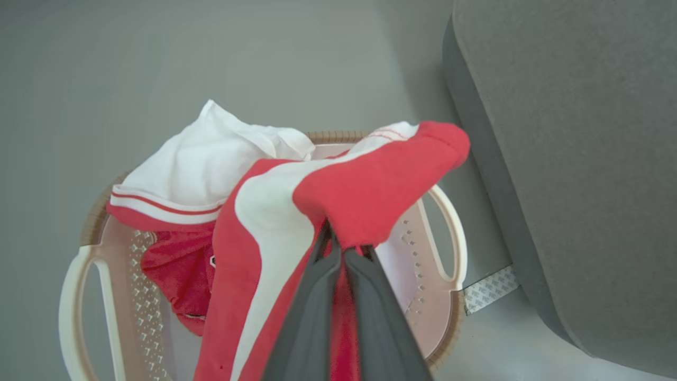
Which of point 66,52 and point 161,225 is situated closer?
point 161,225

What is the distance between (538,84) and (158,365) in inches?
19.28

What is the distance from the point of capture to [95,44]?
349 millimetres

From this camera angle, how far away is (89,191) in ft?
1.025

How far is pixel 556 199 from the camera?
0.991 ft

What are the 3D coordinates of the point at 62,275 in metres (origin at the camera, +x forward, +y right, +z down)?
(0.286, -0.327, 0.087)

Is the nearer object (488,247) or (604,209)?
(604,209)

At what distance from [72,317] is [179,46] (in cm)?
39.2

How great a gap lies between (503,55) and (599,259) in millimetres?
267

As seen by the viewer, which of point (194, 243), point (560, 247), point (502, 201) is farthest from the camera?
point (502, 201)

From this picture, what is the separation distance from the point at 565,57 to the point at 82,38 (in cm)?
62.0

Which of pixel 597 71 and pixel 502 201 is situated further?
pixel 502 201

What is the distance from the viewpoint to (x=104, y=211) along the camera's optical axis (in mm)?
184

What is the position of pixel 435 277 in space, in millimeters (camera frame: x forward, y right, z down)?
(268, 100, 78)

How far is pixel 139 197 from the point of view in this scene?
7.27 inches

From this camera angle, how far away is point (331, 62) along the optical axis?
0.446 meters

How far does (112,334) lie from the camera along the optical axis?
0.597 ft

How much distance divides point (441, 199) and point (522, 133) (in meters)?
0.176

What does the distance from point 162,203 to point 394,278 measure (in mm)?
255

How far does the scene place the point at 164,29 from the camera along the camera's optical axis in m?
0.379

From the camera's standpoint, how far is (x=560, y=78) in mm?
271

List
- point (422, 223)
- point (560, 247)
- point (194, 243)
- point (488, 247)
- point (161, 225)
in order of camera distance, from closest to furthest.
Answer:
1. point (161, 225)
2. point (194, 243)
3. point (422, 223)
4. point (560, 247)
5. point (488, 247)

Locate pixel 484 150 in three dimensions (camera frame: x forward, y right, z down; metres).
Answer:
(0.393, 0.223, -0.079)
